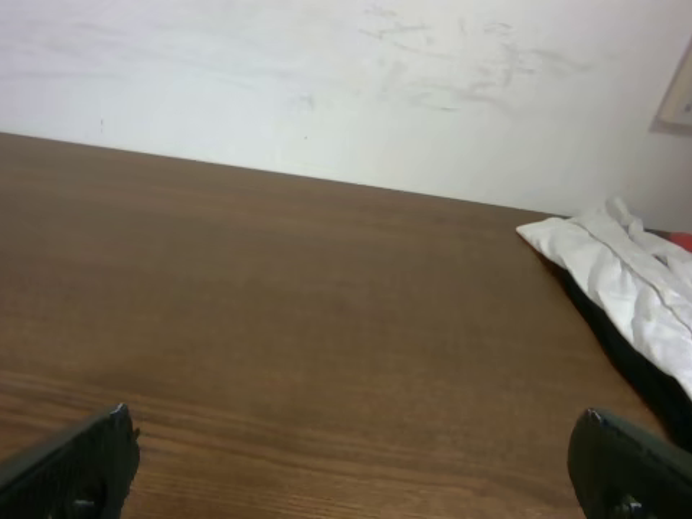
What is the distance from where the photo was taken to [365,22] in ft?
1.716

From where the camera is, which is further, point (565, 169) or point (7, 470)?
point (565, 169)

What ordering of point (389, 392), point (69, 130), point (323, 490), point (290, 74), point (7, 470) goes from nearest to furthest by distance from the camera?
point (7, 470) → point (323, 490) → point (389, 392) → point (290, 74) → point (69, 130)

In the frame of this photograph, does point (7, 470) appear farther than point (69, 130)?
No

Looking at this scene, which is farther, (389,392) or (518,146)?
(518,146)

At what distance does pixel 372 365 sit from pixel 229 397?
0.103m

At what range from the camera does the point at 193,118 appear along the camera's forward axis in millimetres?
592

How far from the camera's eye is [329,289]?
418mm

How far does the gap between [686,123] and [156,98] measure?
63.7 centimetres

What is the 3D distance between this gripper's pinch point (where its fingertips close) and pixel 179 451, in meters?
0.212

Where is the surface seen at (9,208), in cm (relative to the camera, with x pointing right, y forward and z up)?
(-33.6, 46.7, 5.1)

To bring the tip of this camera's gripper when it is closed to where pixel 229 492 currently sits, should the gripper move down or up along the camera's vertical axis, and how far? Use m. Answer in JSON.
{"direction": "down", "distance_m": 0.091}

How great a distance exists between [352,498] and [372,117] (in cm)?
44.3

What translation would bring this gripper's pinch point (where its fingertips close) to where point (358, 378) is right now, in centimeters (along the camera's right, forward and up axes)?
(0.7, 23.7, -5.0)

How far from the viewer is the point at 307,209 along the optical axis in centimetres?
54.0

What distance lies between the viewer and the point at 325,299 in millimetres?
405

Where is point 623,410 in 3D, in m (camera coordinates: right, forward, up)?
(0.202, 0.335, -0.110)

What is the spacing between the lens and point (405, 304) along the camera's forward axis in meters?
0.412

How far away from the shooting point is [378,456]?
28.1 centimetres

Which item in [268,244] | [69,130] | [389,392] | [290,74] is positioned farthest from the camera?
[69,130]

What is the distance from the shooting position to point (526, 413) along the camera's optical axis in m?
0.323

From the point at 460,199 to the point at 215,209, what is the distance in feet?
1.032

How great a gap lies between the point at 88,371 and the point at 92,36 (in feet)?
1.423

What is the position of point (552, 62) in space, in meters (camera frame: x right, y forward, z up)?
(0.237, 0.527, 0.225)

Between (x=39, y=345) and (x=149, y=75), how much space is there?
376 millimetres

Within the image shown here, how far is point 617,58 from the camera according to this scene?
51.8cm

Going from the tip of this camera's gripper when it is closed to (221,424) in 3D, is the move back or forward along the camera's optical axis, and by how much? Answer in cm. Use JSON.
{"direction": "forward", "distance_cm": 19.2}
